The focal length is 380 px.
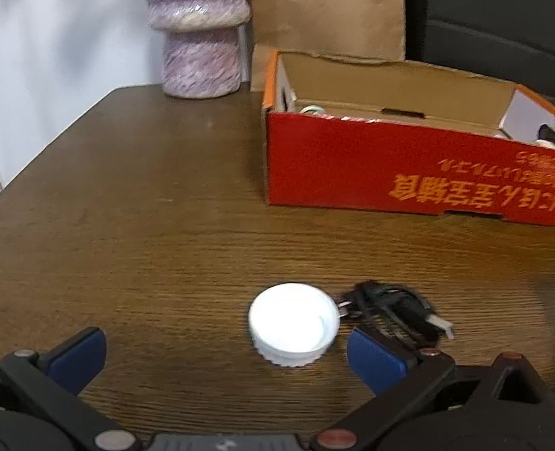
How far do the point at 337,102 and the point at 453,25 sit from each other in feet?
0.629

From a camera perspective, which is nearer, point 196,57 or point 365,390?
point 365,390

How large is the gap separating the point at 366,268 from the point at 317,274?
31mm

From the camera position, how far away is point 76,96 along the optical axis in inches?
22.65

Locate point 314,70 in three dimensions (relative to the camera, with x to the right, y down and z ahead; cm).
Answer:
(4.7, -18.4, 42.5)

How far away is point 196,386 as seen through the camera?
0.156 m

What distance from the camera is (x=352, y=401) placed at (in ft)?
0.504

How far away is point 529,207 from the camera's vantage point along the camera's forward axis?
261 mm

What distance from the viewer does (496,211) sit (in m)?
0.265

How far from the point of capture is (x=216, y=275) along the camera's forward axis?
0.705 feet

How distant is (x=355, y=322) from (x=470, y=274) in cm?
9.4

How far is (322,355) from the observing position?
0.173 metres

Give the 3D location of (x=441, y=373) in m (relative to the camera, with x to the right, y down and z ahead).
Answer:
(0.043, 0.037, 0.084)

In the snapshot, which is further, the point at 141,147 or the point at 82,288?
the point at 141,147

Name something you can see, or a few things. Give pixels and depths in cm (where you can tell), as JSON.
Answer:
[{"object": "wooden table", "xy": [138, 222], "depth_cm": 25.2}, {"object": "open red box", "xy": [427, 171], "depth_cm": 24.7}, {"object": "coiled black cable", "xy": [394, 313]}, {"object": "white cap", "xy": [292, 324], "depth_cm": 16.8}, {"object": "purple vase", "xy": [196, 6], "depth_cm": 38.5}]

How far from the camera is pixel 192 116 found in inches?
16.46

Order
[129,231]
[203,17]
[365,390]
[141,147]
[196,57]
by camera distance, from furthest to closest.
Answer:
[196,57] > [203,17] > [141,147] > [129,231] > [365,390]

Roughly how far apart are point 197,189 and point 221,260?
8.5cm
